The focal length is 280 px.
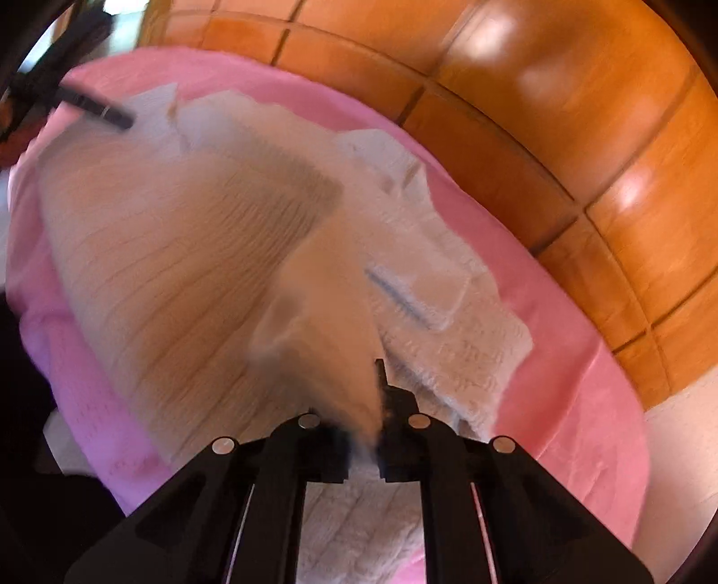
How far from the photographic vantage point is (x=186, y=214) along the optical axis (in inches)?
6.31

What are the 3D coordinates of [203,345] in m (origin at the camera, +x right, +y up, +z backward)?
(-0.075, -0.022, -0.119)

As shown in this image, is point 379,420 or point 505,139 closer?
point 379,420

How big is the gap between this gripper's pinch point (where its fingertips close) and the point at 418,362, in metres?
0.046

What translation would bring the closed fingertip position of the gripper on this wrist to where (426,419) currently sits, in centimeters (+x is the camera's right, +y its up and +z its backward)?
(2.1, -0.1, 4.9)

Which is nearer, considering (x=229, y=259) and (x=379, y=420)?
(x=379, y=420)

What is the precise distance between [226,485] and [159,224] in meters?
0.168

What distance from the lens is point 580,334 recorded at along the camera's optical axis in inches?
13.37

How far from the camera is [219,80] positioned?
303 millimetres

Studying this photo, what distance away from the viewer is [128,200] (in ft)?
0.471

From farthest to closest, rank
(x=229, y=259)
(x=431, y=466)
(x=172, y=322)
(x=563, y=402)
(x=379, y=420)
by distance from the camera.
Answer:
(x=563, y=402)
(x=229, y=259)
(x=172, y=322)
(x=379, y=420)
(x=431, y=466)

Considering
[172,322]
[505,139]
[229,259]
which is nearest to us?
[172,322]

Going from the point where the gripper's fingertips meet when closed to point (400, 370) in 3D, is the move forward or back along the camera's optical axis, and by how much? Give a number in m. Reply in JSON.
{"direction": "forward", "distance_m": 0.029}

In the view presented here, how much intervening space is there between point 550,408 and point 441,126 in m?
0.533

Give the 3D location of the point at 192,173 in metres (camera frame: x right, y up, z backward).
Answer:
(-0.136, 0.105, -0.182)

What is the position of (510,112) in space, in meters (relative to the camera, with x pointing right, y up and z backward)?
(0.295, 0.362, -0.384)

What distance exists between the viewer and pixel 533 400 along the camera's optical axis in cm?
20.0

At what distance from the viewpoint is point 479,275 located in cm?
24.9

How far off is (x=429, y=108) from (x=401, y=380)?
21.53 inches

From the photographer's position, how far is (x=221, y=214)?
0.565 feet

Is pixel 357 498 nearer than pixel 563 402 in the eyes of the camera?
Yes

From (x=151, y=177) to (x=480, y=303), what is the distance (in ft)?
0.969

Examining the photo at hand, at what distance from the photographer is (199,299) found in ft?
0.434

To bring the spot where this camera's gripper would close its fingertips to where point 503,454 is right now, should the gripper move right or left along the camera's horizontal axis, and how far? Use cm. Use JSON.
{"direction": "right", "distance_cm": 4.0}

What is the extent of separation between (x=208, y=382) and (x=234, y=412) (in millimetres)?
18

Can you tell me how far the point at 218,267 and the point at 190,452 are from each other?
0.104 m

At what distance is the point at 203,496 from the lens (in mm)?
46
